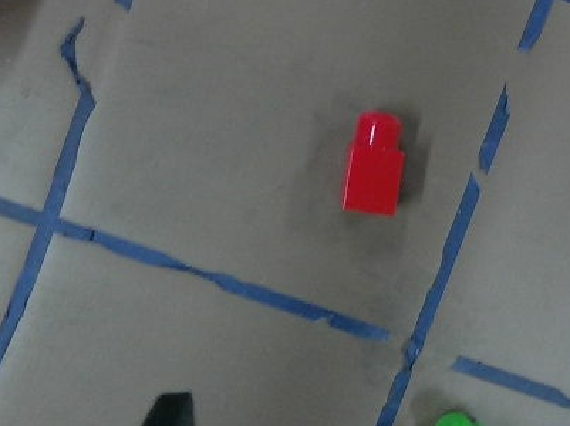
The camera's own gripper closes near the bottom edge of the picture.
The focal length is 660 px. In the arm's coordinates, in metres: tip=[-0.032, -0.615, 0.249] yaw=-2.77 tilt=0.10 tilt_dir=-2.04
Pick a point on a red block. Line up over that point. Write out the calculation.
Red block: at (375, 156)
Where the gripper would land: (333, 251)
Error right in the image: about 0.024 m
Error up in the image: about 0.058 m
Image right, in the arm's axes = (cos(yaw), sin(yaw)) = (cos(-2.77), sin(-2.77)) = (-0.932, -0.363)
Image up, in the arm's axes = (-sin(yaw), cos(yaw)) = (0.363, -0.932)
Move = error right * image right + error up * image up = 0.024 * (-0.932, -0.363) + 0.058 * (0.363, -0.932) = (-0.001, -0.063) m
Goal = tip + move = (-0.032, -0.615) + (-0.001, -0.063) = (-0.033, -0.678) m
Length of the move = sqrt((-0.001)^2 + (-0.063)^2) = 0.063 m
Lined up before the move (within 0.02 m)? 0.063 >= 0.02, so no
